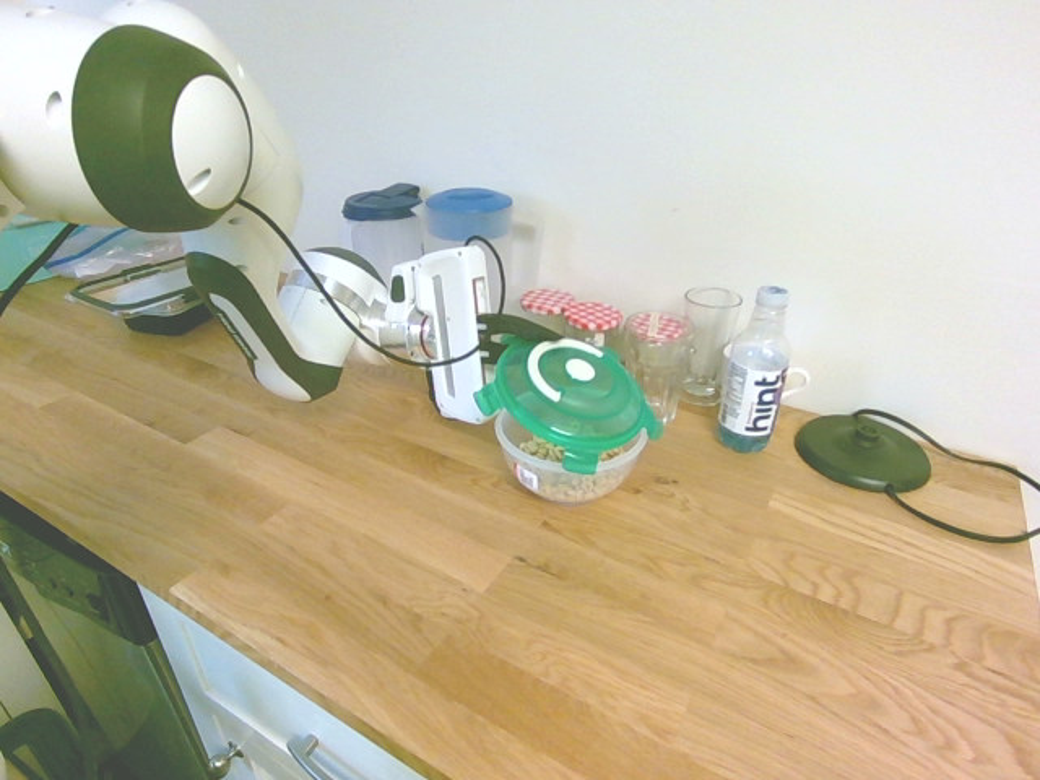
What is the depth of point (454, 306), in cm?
70.3
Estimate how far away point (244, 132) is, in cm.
50.1
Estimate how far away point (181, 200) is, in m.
0.49
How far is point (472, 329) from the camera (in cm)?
70.1
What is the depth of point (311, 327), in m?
0.69
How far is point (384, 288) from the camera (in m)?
0.77
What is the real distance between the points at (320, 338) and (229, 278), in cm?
15.4
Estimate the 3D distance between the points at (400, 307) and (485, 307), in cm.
9.8
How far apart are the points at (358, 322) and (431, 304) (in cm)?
9.0
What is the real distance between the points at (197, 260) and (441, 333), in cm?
27.3
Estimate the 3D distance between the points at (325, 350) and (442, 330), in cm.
13.1
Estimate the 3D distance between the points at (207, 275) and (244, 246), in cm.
3.9
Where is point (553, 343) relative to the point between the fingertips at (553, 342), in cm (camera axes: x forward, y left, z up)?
0.1, 0.0, -0.2
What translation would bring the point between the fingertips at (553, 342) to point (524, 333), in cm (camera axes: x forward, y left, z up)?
0.5, 3.1, 0.9
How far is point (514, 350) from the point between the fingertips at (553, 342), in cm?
4.6
